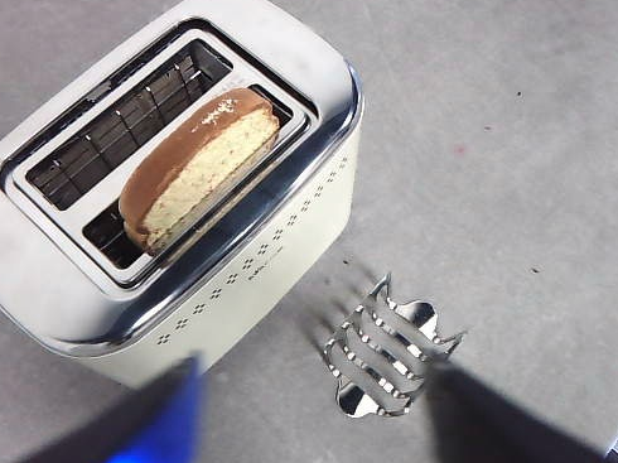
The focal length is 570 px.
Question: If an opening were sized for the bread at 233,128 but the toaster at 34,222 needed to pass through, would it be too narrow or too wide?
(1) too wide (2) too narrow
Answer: 2

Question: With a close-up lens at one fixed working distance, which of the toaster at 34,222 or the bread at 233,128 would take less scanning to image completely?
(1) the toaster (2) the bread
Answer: 2

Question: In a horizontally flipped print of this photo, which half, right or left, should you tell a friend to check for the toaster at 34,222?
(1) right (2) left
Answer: 1

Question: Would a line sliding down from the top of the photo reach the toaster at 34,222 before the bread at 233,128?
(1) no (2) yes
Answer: 1

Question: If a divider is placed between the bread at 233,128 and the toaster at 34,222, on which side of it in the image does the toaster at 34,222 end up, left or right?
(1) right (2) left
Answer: 2

